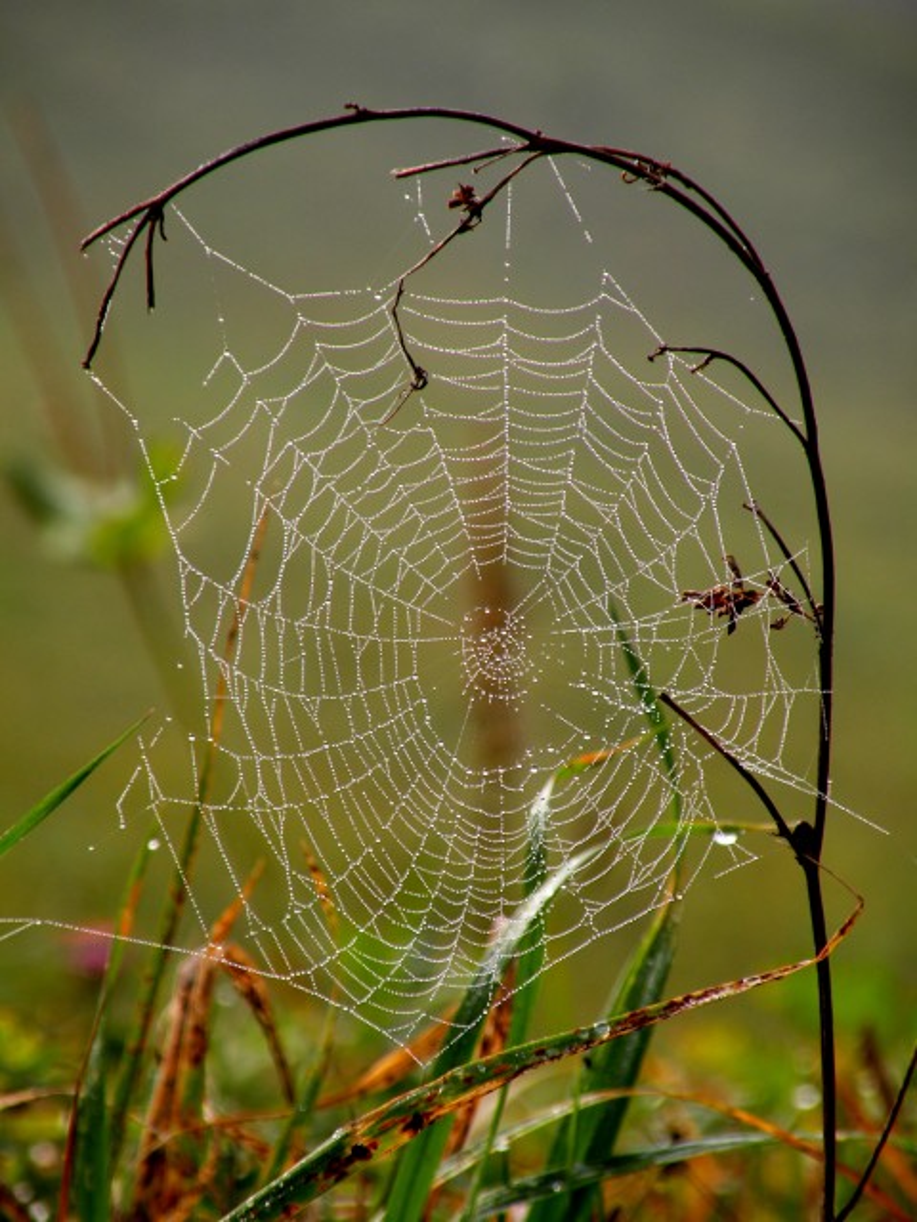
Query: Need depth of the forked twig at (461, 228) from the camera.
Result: 446 mm.
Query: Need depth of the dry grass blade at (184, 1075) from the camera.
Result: 656 mm.
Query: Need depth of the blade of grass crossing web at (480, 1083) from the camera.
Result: 496 mm.
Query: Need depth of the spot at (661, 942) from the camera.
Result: 554 mm.
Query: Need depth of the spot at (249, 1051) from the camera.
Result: 785 mm.
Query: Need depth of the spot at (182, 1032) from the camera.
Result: 617 mm.
